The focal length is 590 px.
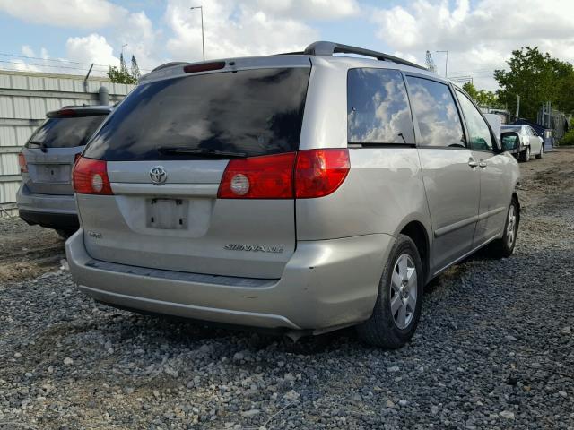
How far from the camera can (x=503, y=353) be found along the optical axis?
3686mm

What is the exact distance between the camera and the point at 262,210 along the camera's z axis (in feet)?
9.98

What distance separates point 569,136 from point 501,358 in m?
46.3

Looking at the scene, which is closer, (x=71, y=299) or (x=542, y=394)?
(x=542, y=394)

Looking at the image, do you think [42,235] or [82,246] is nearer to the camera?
[82,246]

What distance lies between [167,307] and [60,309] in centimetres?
181

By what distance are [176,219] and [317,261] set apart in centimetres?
84

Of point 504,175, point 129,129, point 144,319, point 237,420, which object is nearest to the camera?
point 237,420

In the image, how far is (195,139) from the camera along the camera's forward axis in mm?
3262

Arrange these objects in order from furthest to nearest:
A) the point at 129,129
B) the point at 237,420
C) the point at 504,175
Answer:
the point at 504,175, the point at 129,129, the point at 237,420

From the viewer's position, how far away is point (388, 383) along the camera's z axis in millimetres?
3283

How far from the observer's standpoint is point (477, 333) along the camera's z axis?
405 centimetres

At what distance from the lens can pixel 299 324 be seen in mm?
3096

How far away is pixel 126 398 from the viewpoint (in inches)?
124

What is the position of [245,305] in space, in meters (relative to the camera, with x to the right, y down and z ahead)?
(-0.22, 0.47, 3.10)

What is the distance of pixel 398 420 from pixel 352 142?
1.47 meters

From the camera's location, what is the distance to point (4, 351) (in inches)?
152

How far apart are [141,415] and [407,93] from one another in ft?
8.69

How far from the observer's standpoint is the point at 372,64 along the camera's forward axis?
3.78 metres

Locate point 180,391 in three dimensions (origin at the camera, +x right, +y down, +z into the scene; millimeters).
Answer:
(-579, 960, 3238)

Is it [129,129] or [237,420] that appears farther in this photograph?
[129,129]

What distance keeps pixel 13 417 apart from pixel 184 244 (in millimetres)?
1208

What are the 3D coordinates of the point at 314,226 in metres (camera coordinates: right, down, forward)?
(0.14, 0.06, 3.01)
